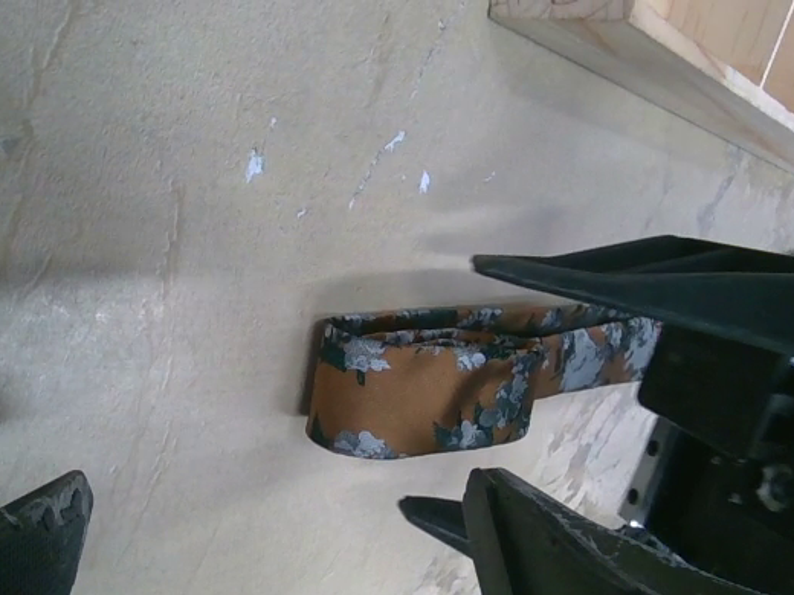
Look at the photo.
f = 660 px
Q: Quick sanity check: is the fabric seen at column 434, row 374 closer than 3 centimeters to the end effector tips?
A: no
